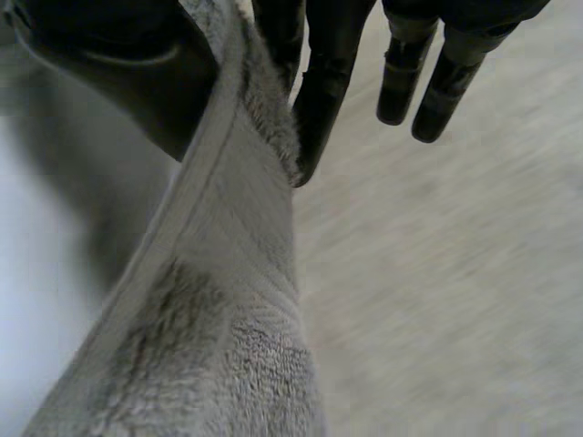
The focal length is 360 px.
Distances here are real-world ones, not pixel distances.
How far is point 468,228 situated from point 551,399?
22.8 centimetres

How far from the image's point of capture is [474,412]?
45.5 cm

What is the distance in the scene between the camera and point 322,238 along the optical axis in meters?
0.574

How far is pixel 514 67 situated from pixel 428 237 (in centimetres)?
28.9

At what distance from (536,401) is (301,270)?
13.61 inches

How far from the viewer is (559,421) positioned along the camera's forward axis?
16.73 inches

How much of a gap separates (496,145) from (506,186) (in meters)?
0.064

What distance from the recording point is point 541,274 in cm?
46.4

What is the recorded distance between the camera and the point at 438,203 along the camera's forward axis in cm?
52.8

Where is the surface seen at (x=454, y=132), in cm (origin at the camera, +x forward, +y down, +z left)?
(54.2, -12.6, -25.2)

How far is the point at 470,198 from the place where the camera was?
0.514 meters

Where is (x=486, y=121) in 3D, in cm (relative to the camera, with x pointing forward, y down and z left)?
(53.1, -14.0, -29.6)

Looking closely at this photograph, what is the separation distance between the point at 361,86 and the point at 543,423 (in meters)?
0.538

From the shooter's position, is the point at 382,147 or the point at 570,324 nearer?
the point at 570,324

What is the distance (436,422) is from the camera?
466 millimetres

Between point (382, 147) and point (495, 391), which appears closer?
point (495, 391)

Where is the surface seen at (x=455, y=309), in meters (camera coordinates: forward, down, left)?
(0.489, 0.128, -0.229)

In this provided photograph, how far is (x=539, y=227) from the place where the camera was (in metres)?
0.477

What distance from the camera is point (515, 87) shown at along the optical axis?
0.528m

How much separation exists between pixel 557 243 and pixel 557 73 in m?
0.250
